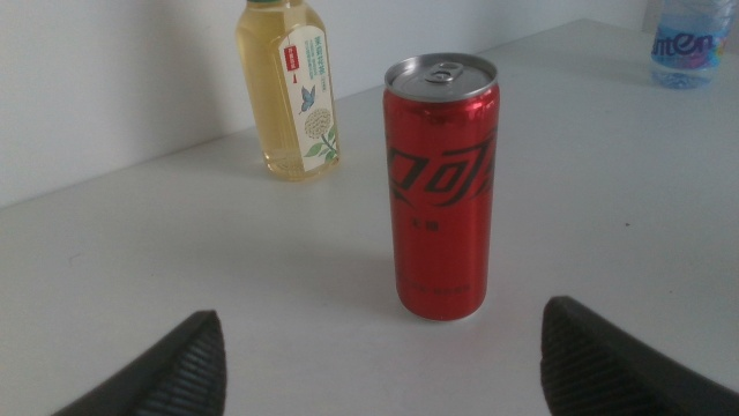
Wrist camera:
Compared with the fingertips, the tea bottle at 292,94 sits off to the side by 6.5 cm left.
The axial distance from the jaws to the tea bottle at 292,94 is 32.2 cm.
